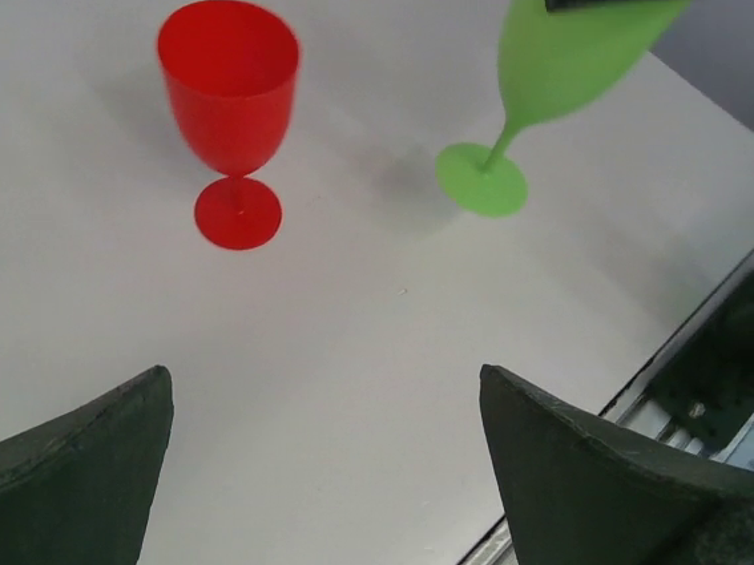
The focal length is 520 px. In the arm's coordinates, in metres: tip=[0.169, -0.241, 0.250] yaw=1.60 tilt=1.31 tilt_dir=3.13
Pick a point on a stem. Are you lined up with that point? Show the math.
Stem: at (509, 129)
Spot straight below the gripper: (290, 483)
Gap right in the image: about 0.136 m
Gap up in the image: about 0.211 m
Image right, in the arm's axes = (cos(yaw), sin(yaw)) = (cos(1.60), sin(1.60)) = (-0.029, 1.000)
Image up, in the arm's axes = (-sin(yaw), cos(yaw)) = (-1.000, -0.029)
Move = gap right * image right + gap up * image up = 0.136 * (-0.029, 1.000) + 0.211 * (-1.000, -0.029) = (-0.215, 0.130) m
Target = tip + move = (0.169, -0.241) + (-0.215, 0.130) = (-0.046, -0.111) m
Distance to move = sqrt((-0.215)^2 + 0.130^2) = 0.251 m
Lined up (within 0.02 m)? 0.251 >= 0.02, so no
